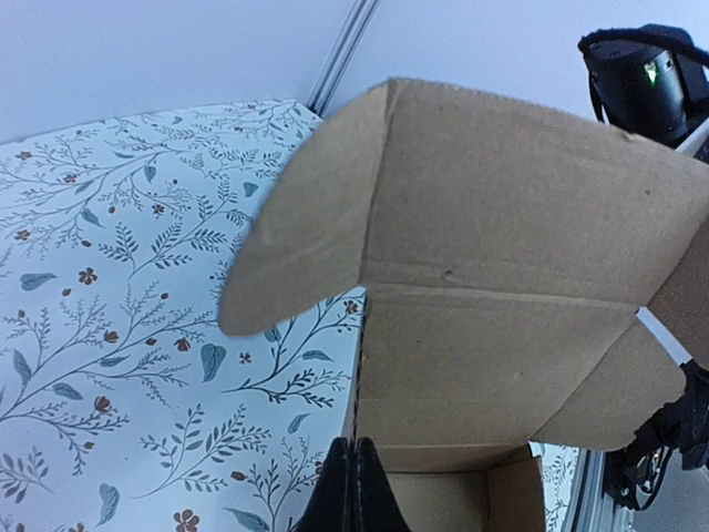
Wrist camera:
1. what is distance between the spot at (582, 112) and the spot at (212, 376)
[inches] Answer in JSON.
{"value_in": 23.3}
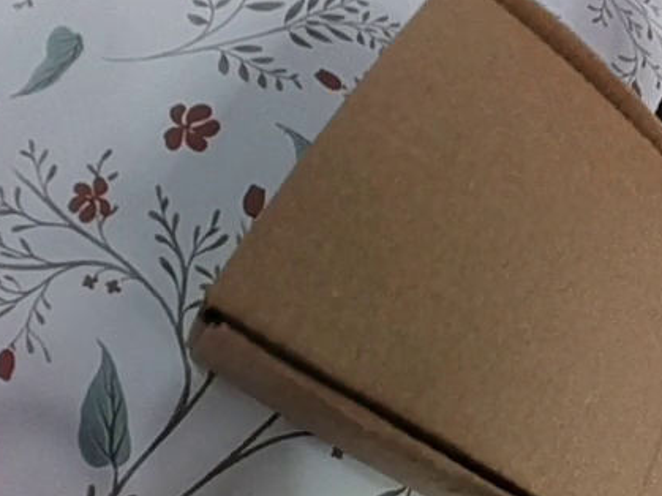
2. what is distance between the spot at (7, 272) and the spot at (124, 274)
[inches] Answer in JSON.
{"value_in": 1.3}
